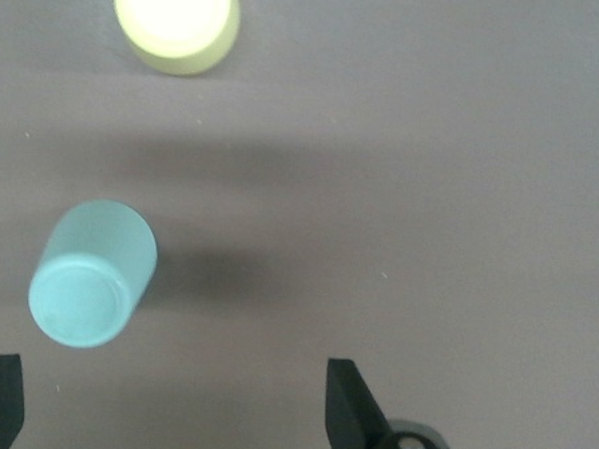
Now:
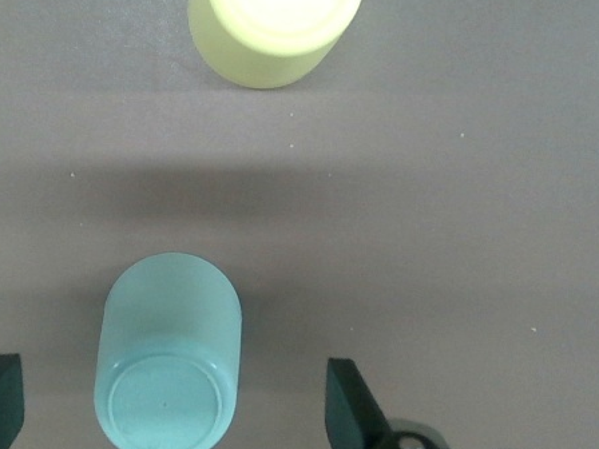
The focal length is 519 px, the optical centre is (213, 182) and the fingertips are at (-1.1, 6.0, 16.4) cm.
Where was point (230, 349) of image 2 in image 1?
[139, 274]
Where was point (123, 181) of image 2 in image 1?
[66, 141]
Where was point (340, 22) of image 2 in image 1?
[210, 34]
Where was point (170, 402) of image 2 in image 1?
[83, 303]
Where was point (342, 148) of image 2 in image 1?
[241, 126]
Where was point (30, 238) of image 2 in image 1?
out of view
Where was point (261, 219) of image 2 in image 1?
[177, 179]
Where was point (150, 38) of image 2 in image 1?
[91, 30]
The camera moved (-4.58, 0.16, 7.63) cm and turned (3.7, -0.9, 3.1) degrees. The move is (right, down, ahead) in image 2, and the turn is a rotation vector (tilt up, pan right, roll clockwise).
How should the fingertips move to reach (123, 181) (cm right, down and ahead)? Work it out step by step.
Match in image 1: (66, 141)
Lens distortion: small
Corrected for the turn = (66, 141) rotated by (-3.7, 0.9, -3.1) degrees = (74, 182)
Disparity in x = 74 - 123 = -49 px
Pixels from centre = 74 - 213 = -139 px
Depth = (focal length × move right - pixels from centre × move ahead) / disparity = (519 × (-4.58) - (-139) × 7.63) / (-49) = (-2377.02 - (-1060.57)) / (-49) = -1316.45 / (-49) = 26.9 cm
Right of the camera = (x - centre x) × depth / focal length = (123 - 213) × 26.9 / 519 = -4.7 cm
Down from the camera = (y - centre y) × depth / focal length = (181 - 182) × 26.9 / 519 = -0.1 cm
Offset = (right, down, depth) - fingertips = (-4.7, -0.1, 26.9) - (-1.1, 6.0, 16.4) = (-3.6, -6.1, 10.5) cm
Between the fingers? no
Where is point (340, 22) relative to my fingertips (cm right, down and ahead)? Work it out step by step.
Match in image 1: (210, 34)
Lens distortion: small
Corrected for the turn = (210, 34) rotated by (-3.7, 0.9, -3.1) degrees = (211, 70)
Disparity in x = 211 - 340 = -129 px
Pixels from centre = 211 - 213 = -2 px
Depth = (focal length × move right - pixels from centre × move ahead) / disparity = (519 × (-4.58) - (-2) × 7.63) / (-129) = (-2377.02 - (-15.26)) / (-129) = -2361.76 / (-129) = 18.3 cm
Right of the camera = (x - centre x) × depth / focal length = (340 - 213) × 18.3 / 519 = 4.5 cm
Down from the camera = (y - centre y) × depth / focal length = (22 - 182) × 18.3 / 519 = -5.6 cm
Offset = (right, down, depth) - fingertips = (4.5, -5.6, 18.3) - (-1.1, 6.0, 16.4) = (5.6, -11.6, 1.9) cm
Between the fingers? no
